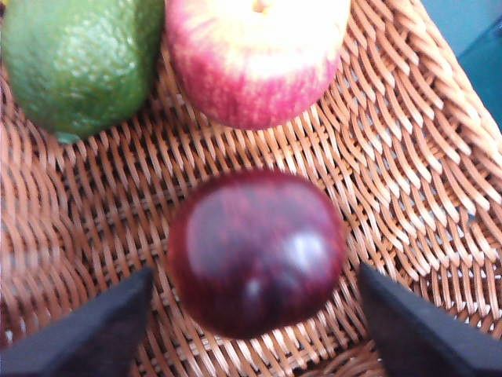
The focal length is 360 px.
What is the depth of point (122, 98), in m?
0.140
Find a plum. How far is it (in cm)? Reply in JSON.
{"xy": [255, 251], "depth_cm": 10.2}
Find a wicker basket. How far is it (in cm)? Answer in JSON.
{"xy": [408, 157], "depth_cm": 15.6}
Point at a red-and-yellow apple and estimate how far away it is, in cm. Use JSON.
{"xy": [251, 64], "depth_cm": 11.9}
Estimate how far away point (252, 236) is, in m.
0.103
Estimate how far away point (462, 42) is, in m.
0.220
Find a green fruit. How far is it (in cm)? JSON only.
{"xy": [79, 64], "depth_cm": 12.7}
